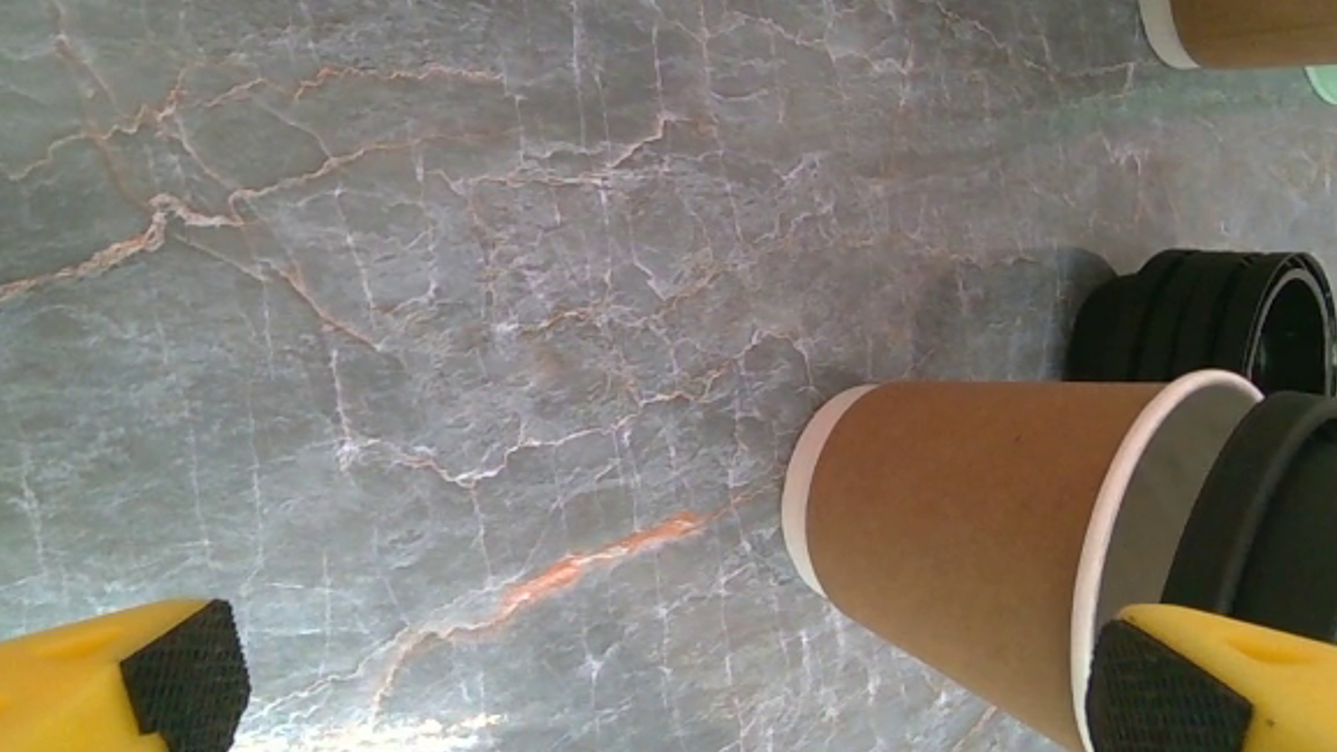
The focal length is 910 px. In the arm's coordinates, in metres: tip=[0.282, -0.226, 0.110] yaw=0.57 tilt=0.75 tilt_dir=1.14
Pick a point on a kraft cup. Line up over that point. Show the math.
Kraft cup: pixel (981, 521)
Where the gripper would land: (348, 469)
Error right in the picture ≈ 0.103 m
Error up in the picture ≈ -0.015 m
Picture right, in the arm's axes = (cos(yaw), sin(yaw)) = (cos(0.57), sin(0.57)) = (0.842, 0.540)
Picture up, in the arm's axes = (-sin(yaw), cos(yaw)) = (-0.540, 0.842)
Move = error right × picture right + error up × picture up = 0.103 × (0.842, 0.540) + (-0.015) × (-0.540, 0.842) = (0.095, 0.043) m
Goal = tip + move = (0.282, -0.226) + (0.095, 0.043) = (0.377, -0.183) m
Length of the move = √(0.095² + 0.043²) = 0.104 m
Lined up before the move (within 0.02 m)? 0.104 ≥ 0.02, so no
